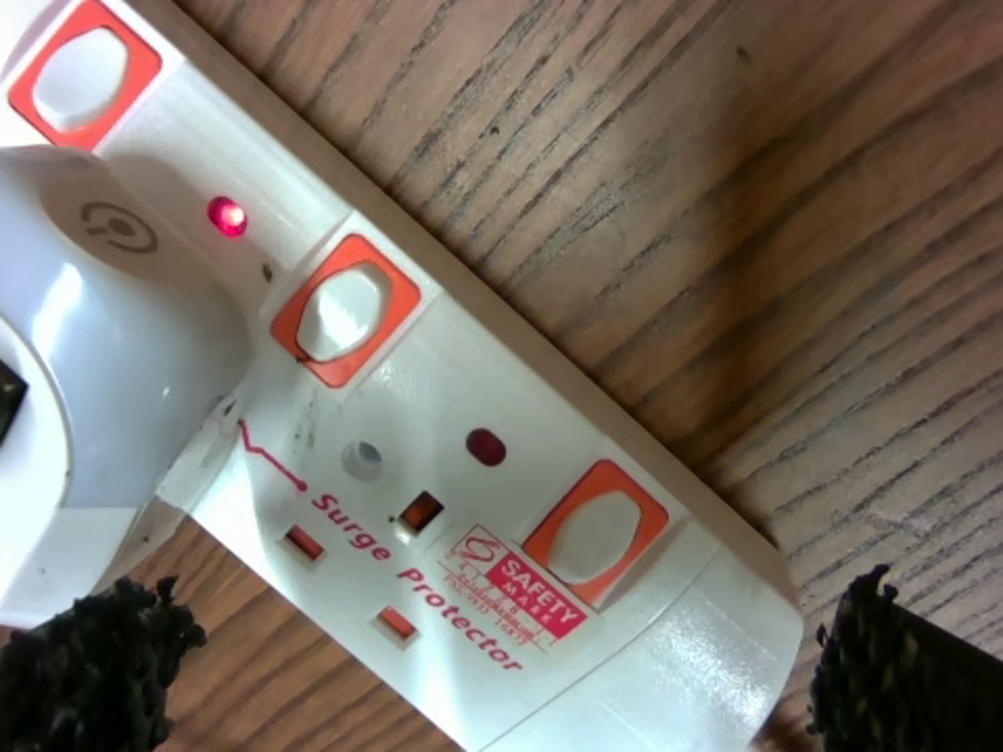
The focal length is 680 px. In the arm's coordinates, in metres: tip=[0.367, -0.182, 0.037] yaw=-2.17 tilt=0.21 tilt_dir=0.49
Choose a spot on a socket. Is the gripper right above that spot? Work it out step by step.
Socket: pixel (531, 521)
Going straight down, the gripper lands at: (525, 544)
Offset right in the picture ≈ 0.001 m
Offset up in the picture ≈ 0.004 m
Picture right, in the arm's axes = (cos(yaw), sin(yaw)) = (cos(-2.17), sin(-2.17)) = (-0.564, -0.826)
Picture up, in the arm's axes = (-sin(yaw), cos(yaw)) = (0.826, -0.564)
Move = offset right × picture right + offset up × picture up = 0.001 × (-0.564, -0.826) + 0.004 × (0.826, -0.564) = (0.003, -0.003) m
New position = tip + move = (0.367, -0.182) + (0.003, -0.003) = (0.370, -0.185) m
Distance to move = √(0.003² + (-0.003)²) = 0.004 m
Lined up (within 0.02 m)? 0.004 < 0.02, so yes
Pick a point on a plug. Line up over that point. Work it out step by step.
Plug: pixel (40, 358)
Going straight down, the gripper lands at: (525, 544)
Offset right in the picture ≈ -0.051 m
Offset up in the picture ≈ 0.040 m
Picture right, in the arm's axes = (cos(yaw), sin(yaw)) = (cos(-2.17), sin(-2.17)) = (-0.564, -0.826)
Picture up, in the arm's axes = (-sin(yaw), cos(yaw)) = (0.826, -0.564)
Move = offset right × picture right + offset up × picture up = -0.051 × (-0.564, -0.826) + 0.040 × (0.826, -0.564) = (0.062, 0.020) m
New position = tip + move = (0.367, -0.182) + (0.062, 0.020) = (0.429, -0.162) m
Distance to move = √(0.062² + 0.020²) = 0.065 m
Lined up already (within 0.02 m)? 0.065 ≥ 0.02, so no
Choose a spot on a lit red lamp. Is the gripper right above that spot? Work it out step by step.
Lit red lamp: pixel (226, 216)
Going straight down, the gripper lands at: (525, 544)
Offset right in the picture ≈ -0.049 m
Offset up in the picture ≈ 0.052 m
Picture right, in the arm's axes = (cos(yaw), sin(yaw)) = (cos(-2.17), sin(-2.17)) = (-0.564, -0.826)
Picture up, in the arm's axes = (-sin(yaw), cos(yaw)) = (0.826, -0.564)
Move = offset right × picture right + offset up × picture up = -0.049 × (-0.564, -0.826) + 0.052 × (0.826, -0.564) = (0.071, 0.011) m
New position = tip + move = (0.367, -0.182) + (0.071, 0.011) = (0.438, -0.171) m
Distance to move = √(0.071² + 0.011²) = 0.072 m
Lined up (within 0.02 m)? 0.072 ≥ 0.02, so no
